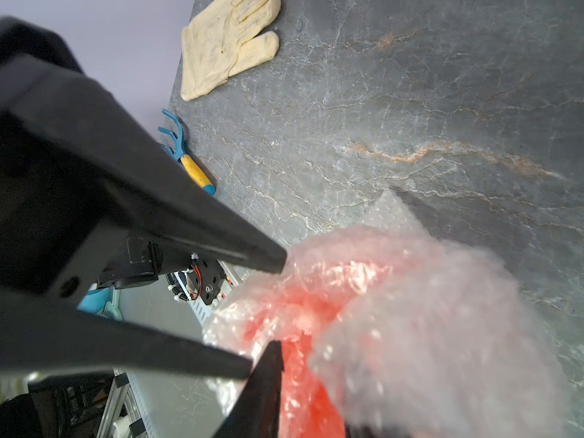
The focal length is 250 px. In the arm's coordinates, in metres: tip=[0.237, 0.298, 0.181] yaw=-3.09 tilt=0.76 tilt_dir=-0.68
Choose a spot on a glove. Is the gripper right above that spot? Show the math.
Glove: at (226, 45)
Going straight down, the gripper lands at: (414, 277)
Gap right in the image ≈ -0.271 m
Gap up in the image ≈ 0.296 m
Image right, in the arm's axes = (cos(yaw), sin(yaw)) = (cos(-3.09), sin(-3.09)) = (-0.999, -0.052)
Image up, in the arm's axes = (-sin(yaw), cos(yaw)) = (0.052, -0.999)
Move = gap right × image right + gap up × image up = -0.271 × (-0.999, -0.052) + 0.296 × (0.052, -0.999) = (0.286, -0.282) m
Goal = tip + move = (0.237, 0.298) + (0.286, -0.282) = (0.523, 0.016) m
Length of the move = √(0.286² + (-0.282)²) = 0.402 m
Lined up (within 0.02 m)? 0.402 ≥ 0.02, so no
